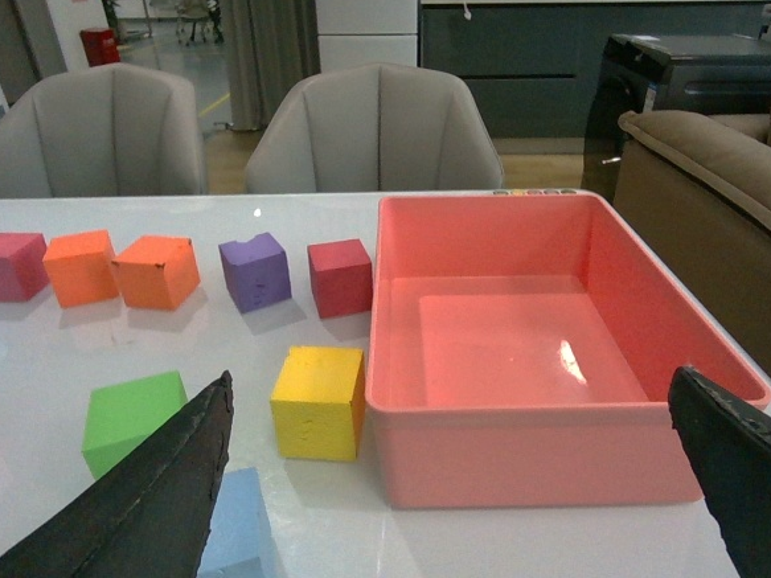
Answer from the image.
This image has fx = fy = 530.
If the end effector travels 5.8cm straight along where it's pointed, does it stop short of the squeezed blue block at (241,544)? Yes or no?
Yes.

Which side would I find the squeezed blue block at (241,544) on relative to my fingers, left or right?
To reach the squeezed blue block at (241,544), the hand has to go left.

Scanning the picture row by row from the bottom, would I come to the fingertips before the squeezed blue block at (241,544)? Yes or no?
No.

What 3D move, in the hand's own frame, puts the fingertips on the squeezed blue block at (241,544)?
In the end effector's own frame, reaching the squeezed blue block at (241,544) takes a move of 8.7cm to the left, 20.2cm down and 9.4cm forward.

